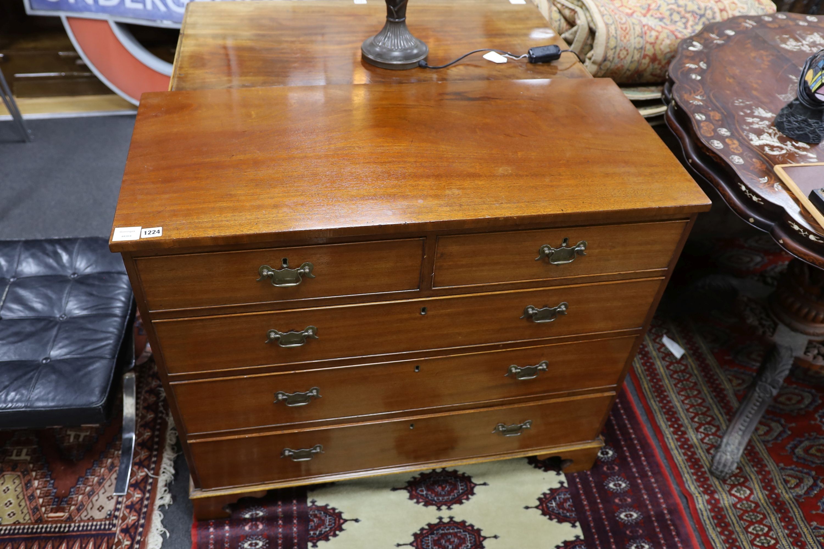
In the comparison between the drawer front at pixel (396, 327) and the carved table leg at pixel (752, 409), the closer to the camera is the drawer front.
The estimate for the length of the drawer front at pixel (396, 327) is 0.88 m.
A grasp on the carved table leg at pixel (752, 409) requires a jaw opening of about 0.06 m.
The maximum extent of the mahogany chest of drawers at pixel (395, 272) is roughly 1.02 m.
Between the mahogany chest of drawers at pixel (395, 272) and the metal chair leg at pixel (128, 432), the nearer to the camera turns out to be the mahogany chest of drawers.
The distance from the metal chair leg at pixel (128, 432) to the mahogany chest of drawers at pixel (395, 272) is 0.78 m.
